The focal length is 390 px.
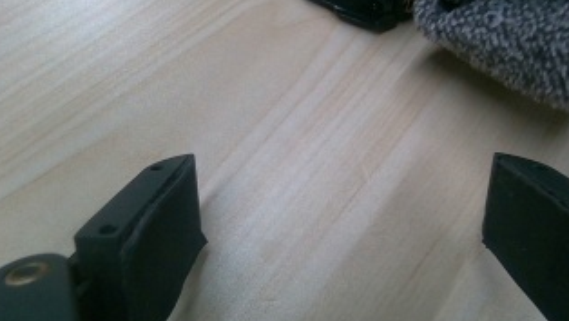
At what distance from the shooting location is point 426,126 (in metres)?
0.128

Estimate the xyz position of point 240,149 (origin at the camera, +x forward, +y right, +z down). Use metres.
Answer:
(0.121, -0.013, -0.003)

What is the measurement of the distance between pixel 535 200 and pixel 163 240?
0.235 feet

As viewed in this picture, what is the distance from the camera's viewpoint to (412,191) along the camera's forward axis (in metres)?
0.117

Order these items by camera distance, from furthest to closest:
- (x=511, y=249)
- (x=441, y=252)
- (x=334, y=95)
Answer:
(x=334, y=95), (x=441, y=252), (x=511, y=249)

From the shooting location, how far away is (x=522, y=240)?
3.07 inches

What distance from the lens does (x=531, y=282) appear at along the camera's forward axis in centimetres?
7.6

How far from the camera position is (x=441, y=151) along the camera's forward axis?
12.3 centimetres

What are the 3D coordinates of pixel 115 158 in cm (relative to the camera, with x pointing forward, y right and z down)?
(11.8, -5.0, -0.1)

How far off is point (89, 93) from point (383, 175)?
0.096 meters

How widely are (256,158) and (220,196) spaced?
0.62 inches

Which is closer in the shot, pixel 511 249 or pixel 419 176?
pixel 511 249

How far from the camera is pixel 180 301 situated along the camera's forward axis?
0.101 metres

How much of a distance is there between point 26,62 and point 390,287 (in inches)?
5.29

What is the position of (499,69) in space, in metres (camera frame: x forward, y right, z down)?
(0.111, 0.062, -0.026)

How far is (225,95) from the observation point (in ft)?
0.426

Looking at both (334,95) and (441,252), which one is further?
(334,95)

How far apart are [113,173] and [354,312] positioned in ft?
0.255

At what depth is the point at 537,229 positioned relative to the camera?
2.89 inches

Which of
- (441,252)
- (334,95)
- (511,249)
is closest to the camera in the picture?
(511,249)

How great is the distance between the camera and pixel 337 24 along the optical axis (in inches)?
5.77

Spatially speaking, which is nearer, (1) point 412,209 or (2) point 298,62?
(1) point 412,209

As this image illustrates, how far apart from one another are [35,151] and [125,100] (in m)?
0.029
